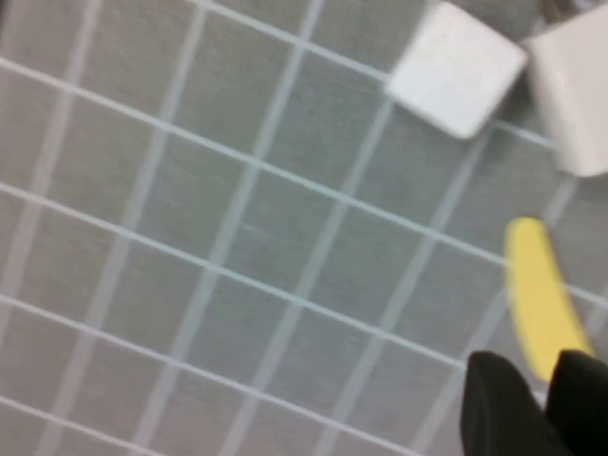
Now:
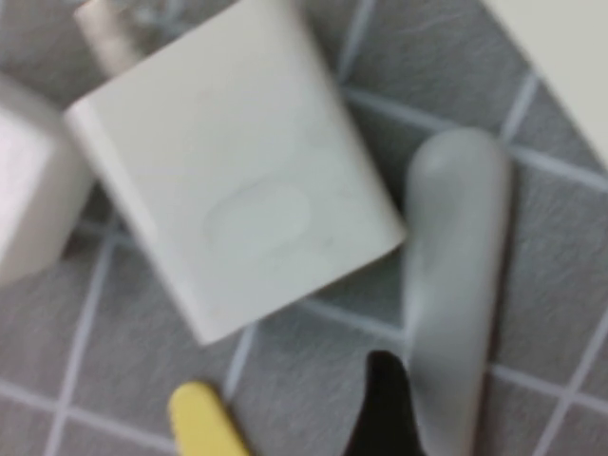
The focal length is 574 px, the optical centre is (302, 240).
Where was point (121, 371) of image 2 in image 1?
[480, 210]
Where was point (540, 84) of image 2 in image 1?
out of view
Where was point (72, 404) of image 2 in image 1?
[444, 232]
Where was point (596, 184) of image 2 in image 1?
out of view
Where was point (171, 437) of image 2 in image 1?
[503, 255]
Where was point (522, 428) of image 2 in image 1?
out of view
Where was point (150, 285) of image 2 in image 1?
[511, 154]
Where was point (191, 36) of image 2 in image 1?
out of view
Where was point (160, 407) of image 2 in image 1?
[501, 235]
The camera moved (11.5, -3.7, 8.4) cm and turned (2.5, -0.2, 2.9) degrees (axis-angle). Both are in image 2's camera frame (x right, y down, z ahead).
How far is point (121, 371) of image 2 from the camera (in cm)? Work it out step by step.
In image 1: (480, 210)
Lens distortion: small
Without the rotation = (480, 210) rotated by (-2.5, 0.2, -2.9) degrees = (481, 226)
Disparity in x = 481 - 121 = 360 px
Pixels from centre = 481 - 302 = 179 px
Depth = (focal length * move right - pixels from centre * move ahead) / disparity = (574 * 11.5 - 179 * 8.4) / 360 = (6601 - 1503.6) / 360 = 5097.4 / 360 = 14.2 cm
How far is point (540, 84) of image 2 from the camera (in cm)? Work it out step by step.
In image 1: out of view, so can't triangulate
Depth by eye ~ 12.2 cm
